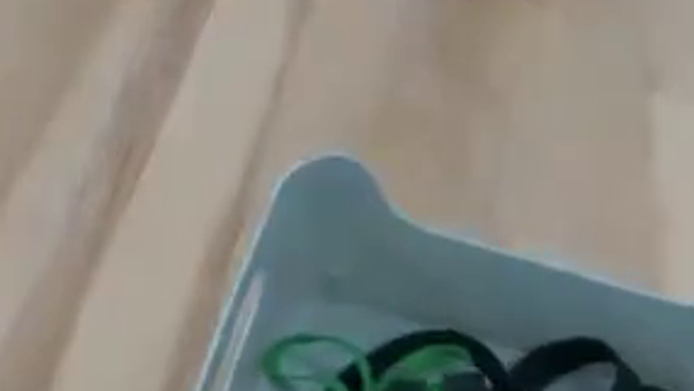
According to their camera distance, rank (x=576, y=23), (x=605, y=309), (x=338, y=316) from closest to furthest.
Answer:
(x=605, y=309)
(x=338, y=316)
(x=576, y=23)

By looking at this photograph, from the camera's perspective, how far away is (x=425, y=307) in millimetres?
295

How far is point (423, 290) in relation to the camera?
0.948 feet

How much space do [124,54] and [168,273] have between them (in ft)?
0.401

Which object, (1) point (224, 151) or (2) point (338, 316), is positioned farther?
(1) point (224, 151)

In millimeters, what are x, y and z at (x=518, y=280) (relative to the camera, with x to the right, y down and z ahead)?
(61, 30, 276)

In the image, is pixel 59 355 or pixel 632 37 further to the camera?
pixel 632 37

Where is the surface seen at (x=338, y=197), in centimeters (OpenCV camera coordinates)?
(-0.3, 0.1, 26.0)

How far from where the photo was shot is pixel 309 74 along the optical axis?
0.388 meters

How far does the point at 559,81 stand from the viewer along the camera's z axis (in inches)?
16.36

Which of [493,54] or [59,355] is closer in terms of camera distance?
[59,355]

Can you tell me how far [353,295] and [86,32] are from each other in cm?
18.8

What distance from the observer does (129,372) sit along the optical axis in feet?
0.919

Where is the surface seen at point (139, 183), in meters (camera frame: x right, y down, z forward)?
(-0.087, -0.004, 0.332)

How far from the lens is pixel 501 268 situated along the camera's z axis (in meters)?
0.273

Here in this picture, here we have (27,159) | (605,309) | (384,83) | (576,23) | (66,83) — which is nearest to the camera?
(605,309)

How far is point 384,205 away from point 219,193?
0.321ft

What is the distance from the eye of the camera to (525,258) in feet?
0.881

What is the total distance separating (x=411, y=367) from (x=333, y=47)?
184 millimetres

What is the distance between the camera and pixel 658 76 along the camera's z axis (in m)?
0.431

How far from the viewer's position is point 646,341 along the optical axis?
0.281 m

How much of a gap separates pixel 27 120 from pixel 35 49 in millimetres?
43

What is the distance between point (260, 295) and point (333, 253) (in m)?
0.040
